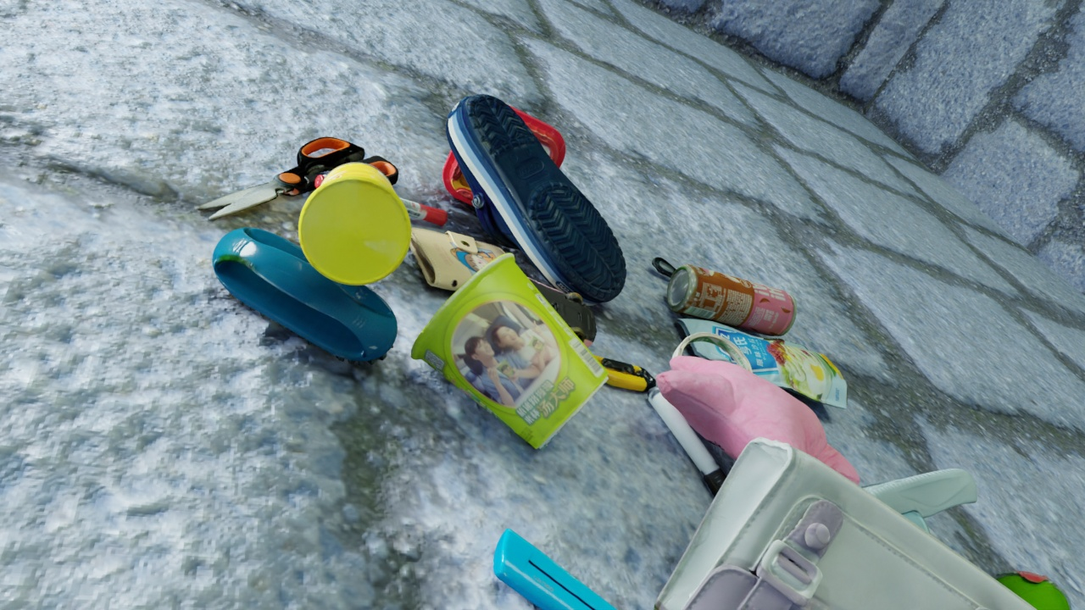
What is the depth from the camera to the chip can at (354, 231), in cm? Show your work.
Edge pixels: (354, 162), (354, 285)
Real size across the line of sight ≈ 9.5 cm
Apparent size = 285 - 162 = 123 px
Focal length ≈ 780 px
Distance from the camera = focal length * real size / apparent size = 780 * 9.5 / 123 = 60.2 cm
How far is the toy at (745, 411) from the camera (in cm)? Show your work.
Edge pixels: (656, 376), (859, 481)
Real size across the line of sight ≈ 19.8 cm
Apparent size = sqrt((859 - 656)^2 + (481 - 376)^2) = 229 px
Distance from the camera = focal length * real size / apparent size = 780 * 19.8 / 229 = 67.4 cm
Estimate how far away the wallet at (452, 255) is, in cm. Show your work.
Edge pixels: (411, 230), (504, 253)
Real size across the line of sight ≈ 9.1 cm
Apparent size = sqrt((504 - 411)^2 + (253 - 230)^2) = 96 px
Distance from the camera = focal length * real size / apparent size = 780 * 9.1 / 96 = 73.9 cm
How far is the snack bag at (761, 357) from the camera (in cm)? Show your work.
Edge pixels: (675, 322), (847, 388)
Real size across the line of sight ≈ 20.5 cm
Apparent size = sqrt((847 - 675)^2 + (388 - 322)^2) = 184 px
Distance from the camera = focal length * real size / apparent size = 780 * 20.5 / 184 = 86.9 cm
